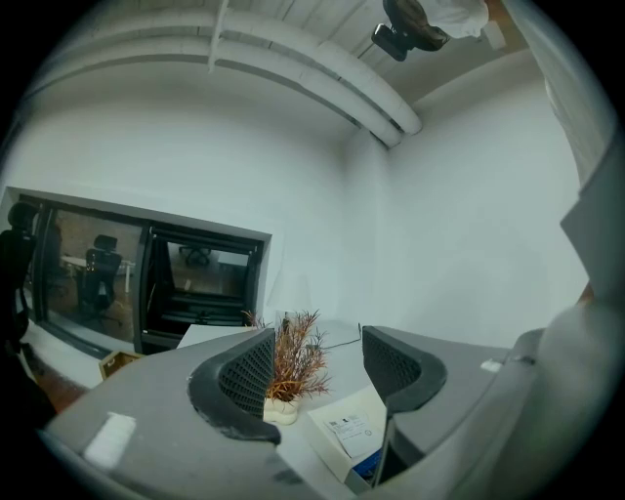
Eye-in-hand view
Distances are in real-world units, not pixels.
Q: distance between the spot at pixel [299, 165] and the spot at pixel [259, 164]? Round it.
33 centimetres
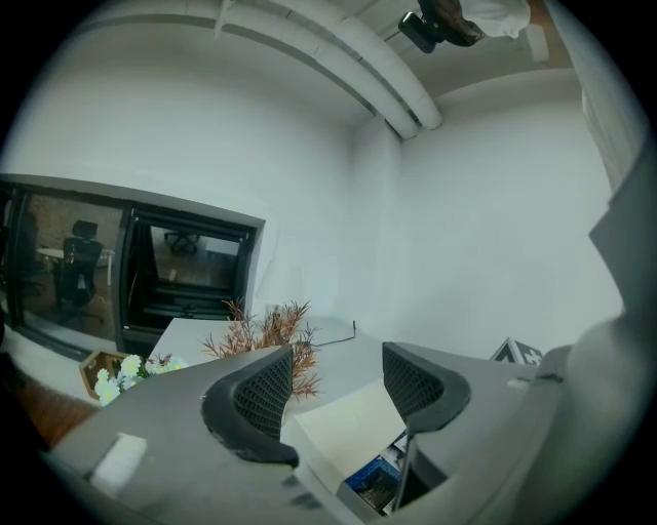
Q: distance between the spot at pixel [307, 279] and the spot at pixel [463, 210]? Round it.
107 centimetres
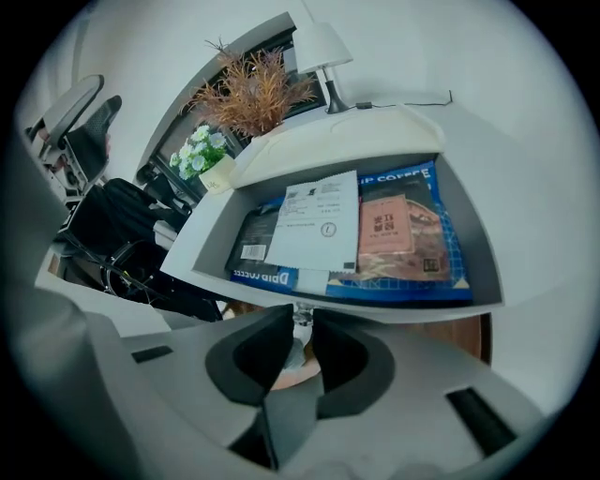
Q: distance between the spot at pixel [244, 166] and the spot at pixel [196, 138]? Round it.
21 centimetres
